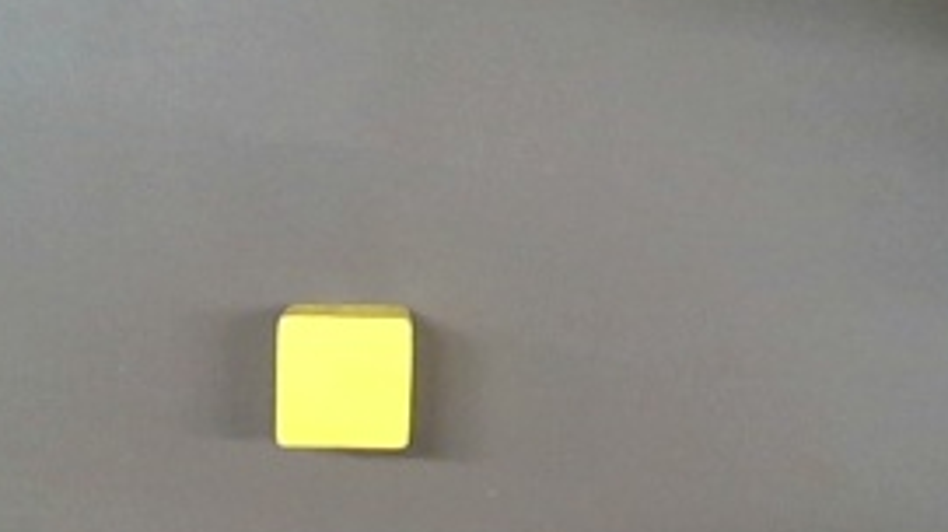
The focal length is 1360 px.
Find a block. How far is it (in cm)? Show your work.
Pixel: (348, 379)
Edges: (346, 306), (346, 453)
Apparent size = 453 - 306 = 147 px
Real size: about 5.4 cm
Depth = focal length * real size / apparent size = 1360 * 5.4 / 147 = 50.0 cm
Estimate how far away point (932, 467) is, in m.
0.54
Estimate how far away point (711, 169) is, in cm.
52.9
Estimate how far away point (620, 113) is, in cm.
52.7
